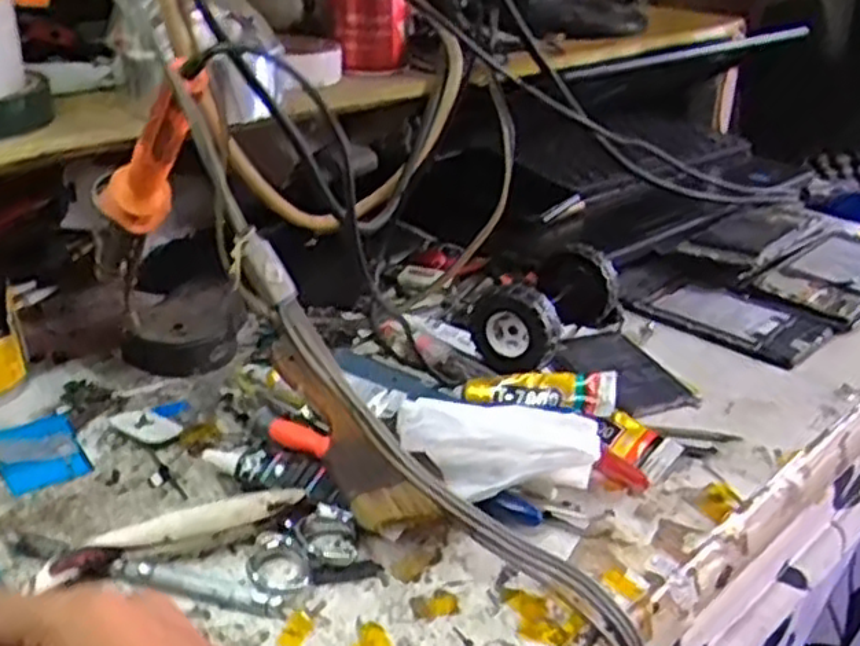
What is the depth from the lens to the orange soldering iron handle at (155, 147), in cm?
41.9
